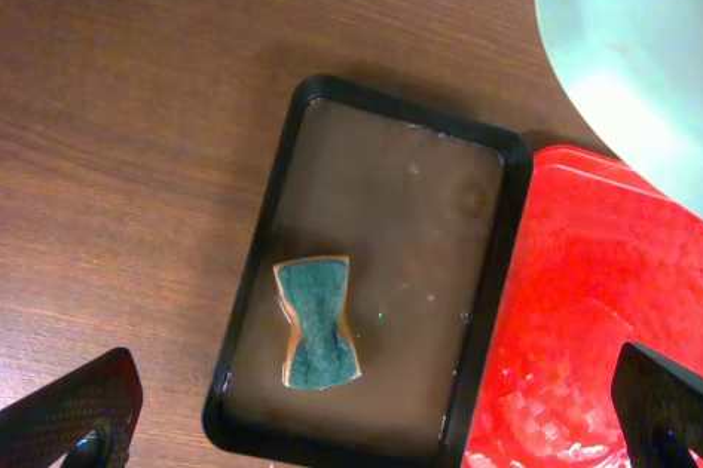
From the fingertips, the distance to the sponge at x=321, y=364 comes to 10 in.
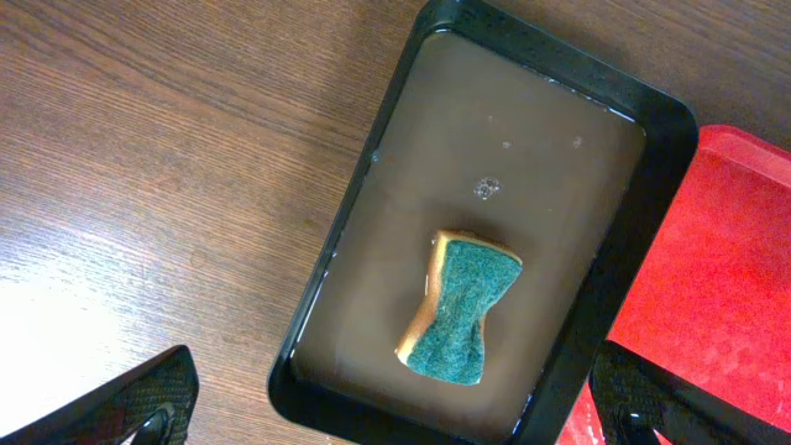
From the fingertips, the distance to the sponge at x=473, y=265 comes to 6 in.
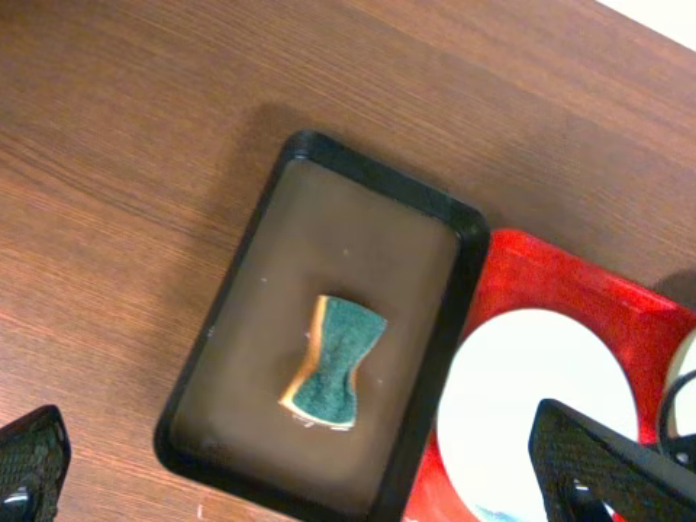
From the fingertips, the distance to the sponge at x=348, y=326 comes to 11 in.
